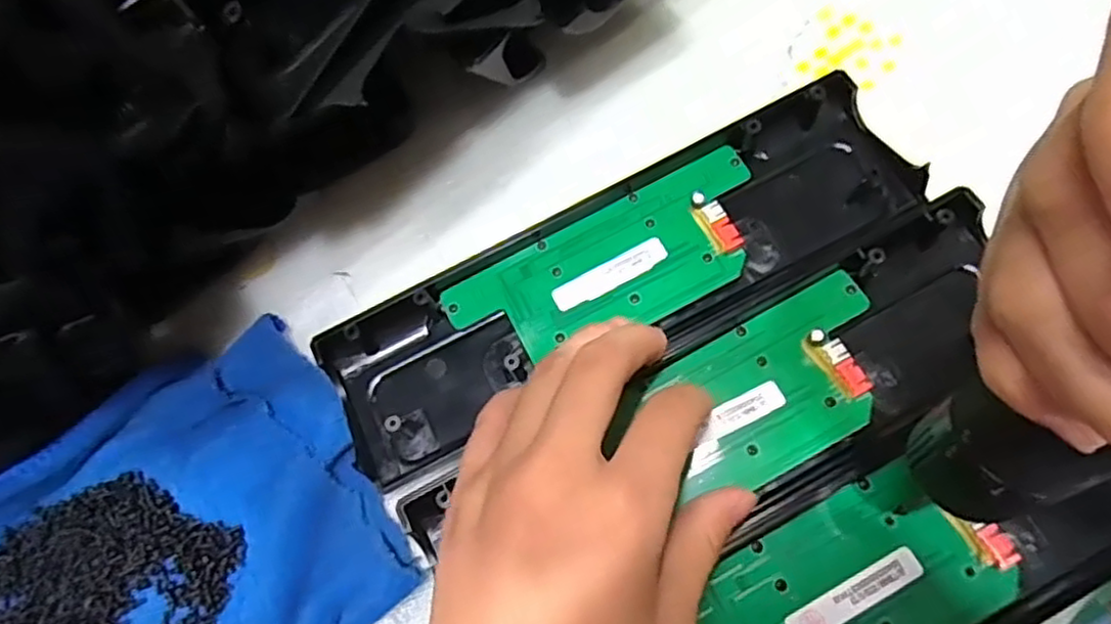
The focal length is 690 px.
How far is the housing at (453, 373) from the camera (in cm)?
28.2
